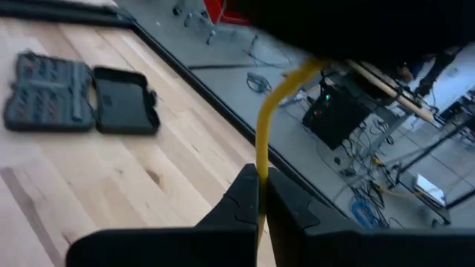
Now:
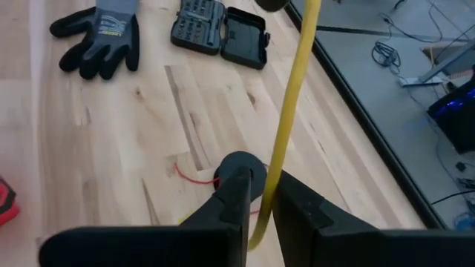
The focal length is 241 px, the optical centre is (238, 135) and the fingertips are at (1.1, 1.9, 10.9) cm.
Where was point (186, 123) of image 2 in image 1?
[59, 254]
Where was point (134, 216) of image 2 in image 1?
out of view
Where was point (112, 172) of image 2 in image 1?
out of view
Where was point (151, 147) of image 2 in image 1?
out of view
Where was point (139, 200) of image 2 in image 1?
out of view
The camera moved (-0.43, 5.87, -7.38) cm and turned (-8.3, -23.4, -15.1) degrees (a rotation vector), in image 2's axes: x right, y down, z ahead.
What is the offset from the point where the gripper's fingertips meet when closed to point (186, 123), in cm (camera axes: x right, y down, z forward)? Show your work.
Match in image 1: (59, 254)
Lens distortion: small
Corrected for the turn = (59, 254) rotated by (8.3, 23.4, 15.1) degrees = (171, 168)
Disparity in y = 168 - 123 = 45 px
Pixels from centre = 168 - 135 = 33 px
Depth = (focal length * move down - pixels from centre * move ahead) / disparity = (241 * 5.87 - 33 * (-7.38)) / 45 = (1414.67 - (-243.54)) / 45 = 1658.21 / 45 = 36.8 cm
Right of the camera = (x - centre x) * depth / focal length = (186 - 238) * 36.8 / 241 = -7.9 cm
Down from the camera = (y - centre y) * depth / focal length = (123 - 135) * 36.8 / 241 = -1.8 cm
Offset = (right, down, depth) - fingertips = (-7.9, -1.8, 36.8) - (1.1, 1.9, 10.9) = (-9.0, -3.7, 25.9) cm
Between the fingers? no
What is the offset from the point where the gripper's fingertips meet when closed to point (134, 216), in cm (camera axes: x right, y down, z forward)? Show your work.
Match in image 1: out of view, so can't triangulate
Estimated depth ≈ 27.5 cm
Right of the camera ≈ -11.9 cm
Down from the camera ≈ 9.4 cm
Offset = (right, down, depth) - fingertips = (-11.9, 9.4, 27.5) - (1.1, 1.9, 10.9) = (-13.0, 7.5, 16.6) cm
Between the fingers? no
